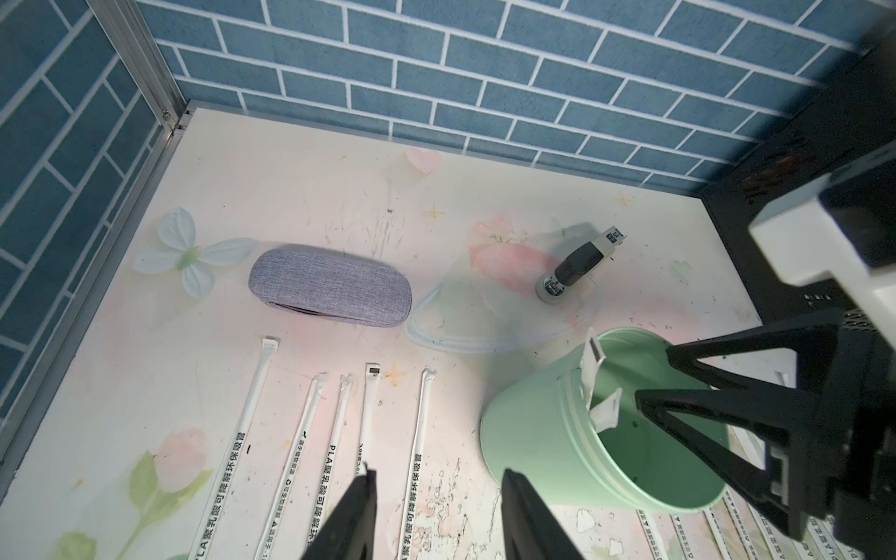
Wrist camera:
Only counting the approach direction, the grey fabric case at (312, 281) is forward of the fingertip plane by 22.5 cm.
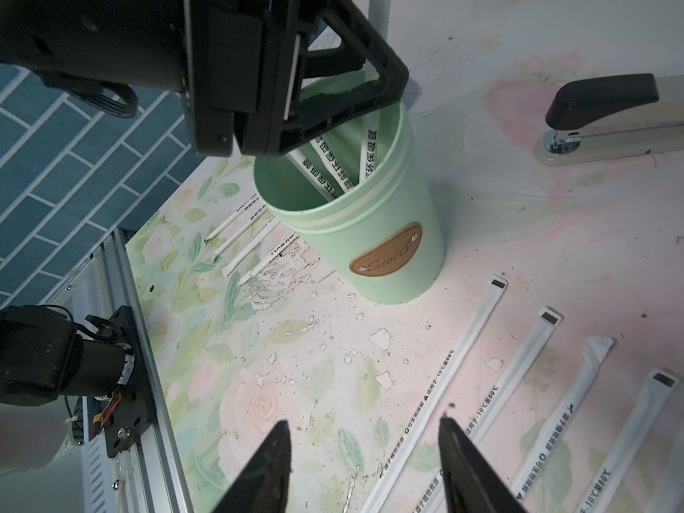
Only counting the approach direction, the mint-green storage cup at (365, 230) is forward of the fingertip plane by 11.3 cm.
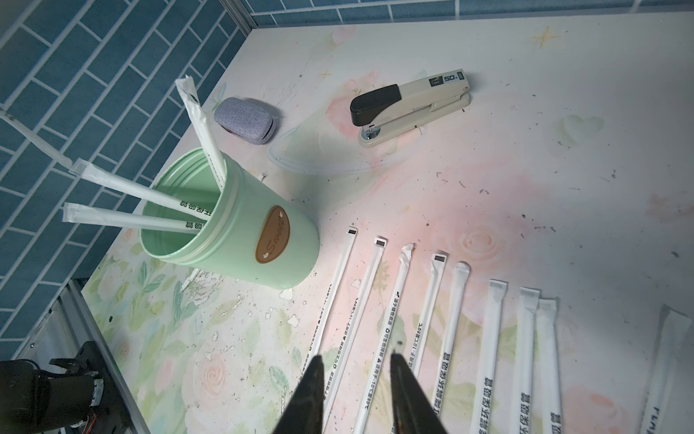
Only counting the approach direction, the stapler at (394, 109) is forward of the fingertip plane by 28.1 cm.
